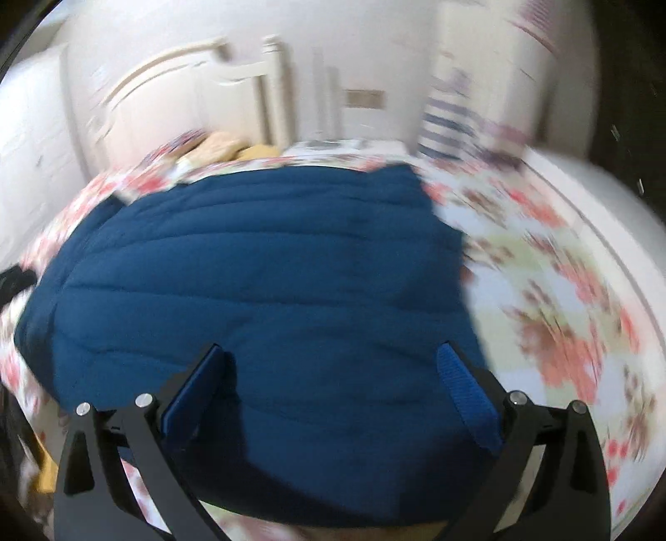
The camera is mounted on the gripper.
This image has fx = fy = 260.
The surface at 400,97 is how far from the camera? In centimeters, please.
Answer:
92.4cm
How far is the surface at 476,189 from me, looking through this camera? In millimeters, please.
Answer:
375mm
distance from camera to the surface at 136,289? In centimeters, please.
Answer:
15.4cm
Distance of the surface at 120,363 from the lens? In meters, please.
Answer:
0.116m
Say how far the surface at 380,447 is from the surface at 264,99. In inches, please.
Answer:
51.1in
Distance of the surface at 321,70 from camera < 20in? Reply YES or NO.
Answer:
NO
